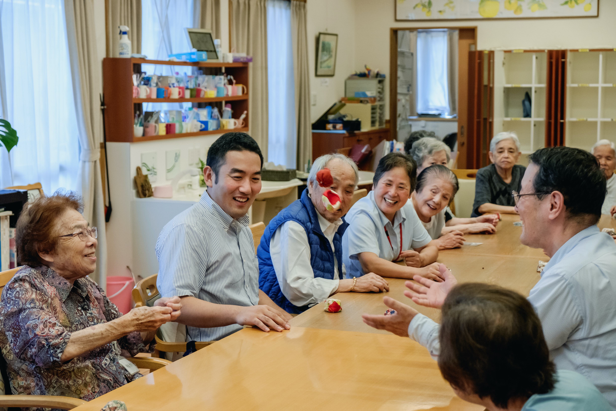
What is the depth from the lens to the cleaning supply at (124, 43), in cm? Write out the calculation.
Opposite edges: (125, 25), (124, 57)
True size across the line of sight ≈ 21.4 cm
Size in the image = √((125 − 124)² + (57 − 25)²) = 32 px
Focal length ≈ 1090 px
Distance from the camera = focal length × true size ÷ size in the image = 1090 × 21.4 ÷ 32 = 728.9 cm
